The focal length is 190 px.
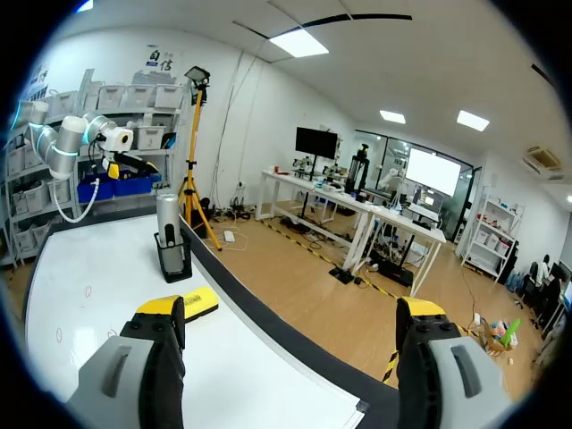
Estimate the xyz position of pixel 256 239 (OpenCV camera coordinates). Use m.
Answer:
(-0.427, 0.251, 2.296)

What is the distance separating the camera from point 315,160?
2650 mm

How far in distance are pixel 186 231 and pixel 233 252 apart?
1.39 m

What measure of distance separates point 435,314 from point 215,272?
47.1 centimetres

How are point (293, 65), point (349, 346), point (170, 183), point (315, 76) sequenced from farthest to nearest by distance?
point (315, 76)
point (293, 65)
point (170, 183)
point (349, 346)

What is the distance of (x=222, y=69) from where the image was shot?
1973mm

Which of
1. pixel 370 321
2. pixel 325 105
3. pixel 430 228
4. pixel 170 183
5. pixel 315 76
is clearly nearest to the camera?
pixel 370 321

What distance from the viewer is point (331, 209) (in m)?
4.01

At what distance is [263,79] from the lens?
2.53 meters

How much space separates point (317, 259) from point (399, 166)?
451.8cm

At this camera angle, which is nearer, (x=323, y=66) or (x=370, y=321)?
(x=370, y=321)

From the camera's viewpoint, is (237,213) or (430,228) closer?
(430,228)

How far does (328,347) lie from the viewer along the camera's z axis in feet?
3.44

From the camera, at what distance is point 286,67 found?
2668 millimetres

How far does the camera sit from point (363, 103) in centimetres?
360.1

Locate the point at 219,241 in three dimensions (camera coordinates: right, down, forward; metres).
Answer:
(-0.818, 0.264, 2.048)

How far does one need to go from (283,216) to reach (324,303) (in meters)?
1.93

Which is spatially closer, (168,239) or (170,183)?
(168,239)

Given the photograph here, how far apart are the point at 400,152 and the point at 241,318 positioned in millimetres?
5989

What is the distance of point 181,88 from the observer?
124.5 cm

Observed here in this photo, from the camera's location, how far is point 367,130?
522.3 cm

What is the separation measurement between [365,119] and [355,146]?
104.6cm

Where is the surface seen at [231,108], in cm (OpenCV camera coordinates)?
(-88.5, -166.0, 239.6)
